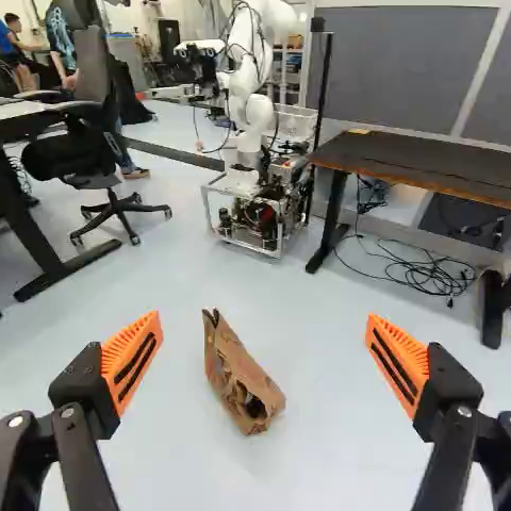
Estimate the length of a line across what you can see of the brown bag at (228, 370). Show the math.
Physical size ≈ 34.1 cm
Endpoints: (203, 337), (270, 423)
Size in pixels = √((270 - 203)² + (423 - 337)²) = 109 px
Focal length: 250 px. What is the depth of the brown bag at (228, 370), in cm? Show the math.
Distance from the camera = focal length × physical size / size in pixels = 250 × 34.1 / 109 = 78.2 cm
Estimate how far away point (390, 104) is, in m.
1.360
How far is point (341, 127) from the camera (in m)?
1.557
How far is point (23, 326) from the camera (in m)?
1.169
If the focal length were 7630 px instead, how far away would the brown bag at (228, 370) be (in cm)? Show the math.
Distance from the camera = focal length × physical size / size in pixels = 7630 × 34.1 / 109 = 2387.0 cm
